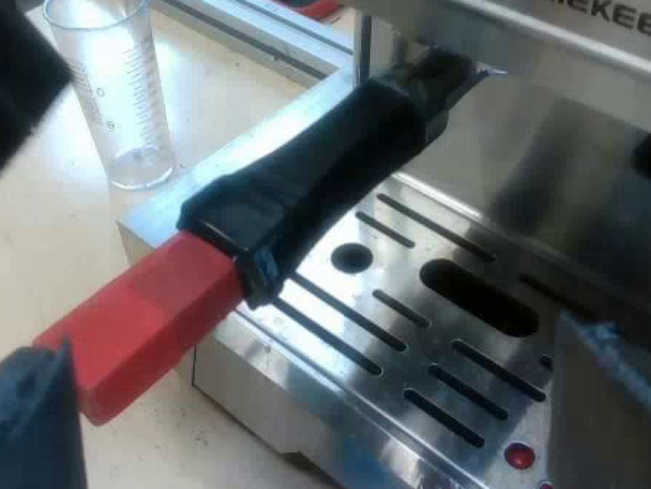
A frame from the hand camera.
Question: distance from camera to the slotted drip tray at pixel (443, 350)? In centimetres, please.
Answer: 35.9 centimetres.

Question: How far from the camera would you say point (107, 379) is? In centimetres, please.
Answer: 23.9 centimetres.

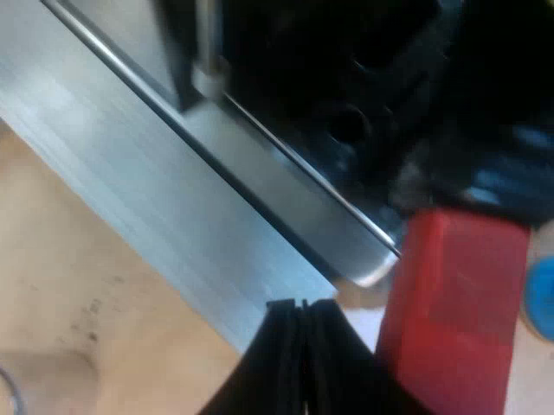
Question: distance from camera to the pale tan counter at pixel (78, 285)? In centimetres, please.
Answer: 27.3 centimetres.

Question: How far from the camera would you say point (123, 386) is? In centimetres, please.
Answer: 26.5 centimetres.

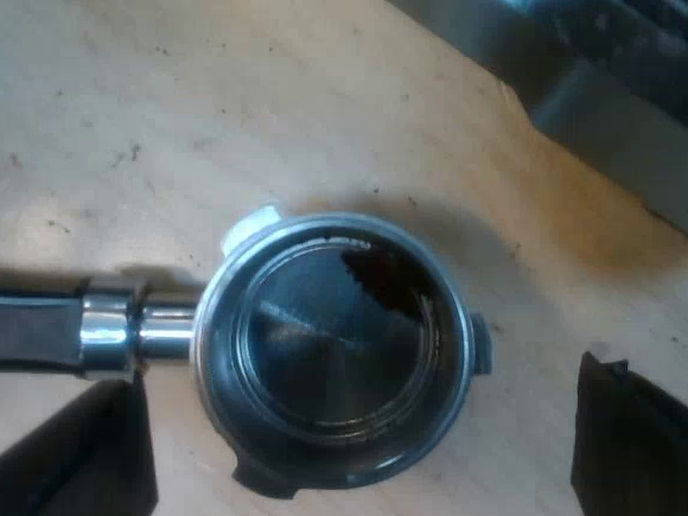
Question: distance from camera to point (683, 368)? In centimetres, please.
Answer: 18.4 centimetres.

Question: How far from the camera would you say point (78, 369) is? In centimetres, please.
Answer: 17.4 centimetres.

